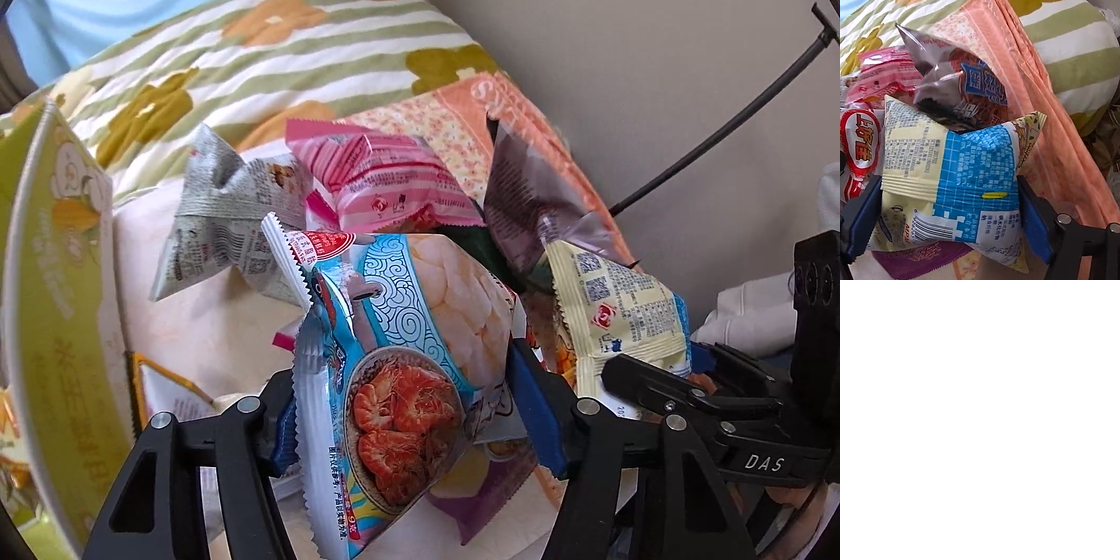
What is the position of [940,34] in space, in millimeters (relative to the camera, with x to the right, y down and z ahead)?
(-59, -171, 284)

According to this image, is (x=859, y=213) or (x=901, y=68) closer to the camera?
(x=859, y=213)

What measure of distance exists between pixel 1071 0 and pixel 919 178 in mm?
592

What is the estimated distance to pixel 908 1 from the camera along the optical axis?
685 millimetres

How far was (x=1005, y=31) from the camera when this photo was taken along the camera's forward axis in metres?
0.19

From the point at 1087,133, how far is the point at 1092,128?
2.0 centimetres

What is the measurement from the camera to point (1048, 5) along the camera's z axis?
43.6cm

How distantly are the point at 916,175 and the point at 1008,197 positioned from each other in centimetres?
4.8

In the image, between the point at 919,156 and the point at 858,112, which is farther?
the point at 858,112

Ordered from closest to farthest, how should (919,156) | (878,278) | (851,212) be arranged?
(851,212), (919,156), (878,278)

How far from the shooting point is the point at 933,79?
0.432 ft

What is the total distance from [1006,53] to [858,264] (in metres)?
0.36

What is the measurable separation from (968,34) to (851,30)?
970mm

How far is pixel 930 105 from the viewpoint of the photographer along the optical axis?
0.427 feet

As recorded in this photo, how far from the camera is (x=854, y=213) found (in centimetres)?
7.0

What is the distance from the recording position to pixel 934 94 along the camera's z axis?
0.13 meters

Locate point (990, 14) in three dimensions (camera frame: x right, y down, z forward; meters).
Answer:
(0.023, -0.188, 0.256)

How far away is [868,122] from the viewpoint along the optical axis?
14.2 centimetres

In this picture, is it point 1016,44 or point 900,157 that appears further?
point 1016,44

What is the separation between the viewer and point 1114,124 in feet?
1.70

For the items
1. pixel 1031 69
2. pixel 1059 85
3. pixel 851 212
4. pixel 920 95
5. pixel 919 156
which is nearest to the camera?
pixel 851 212

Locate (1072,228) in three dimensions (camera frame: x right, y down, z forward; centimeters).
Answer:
(4.1, 3.8, 7.3)
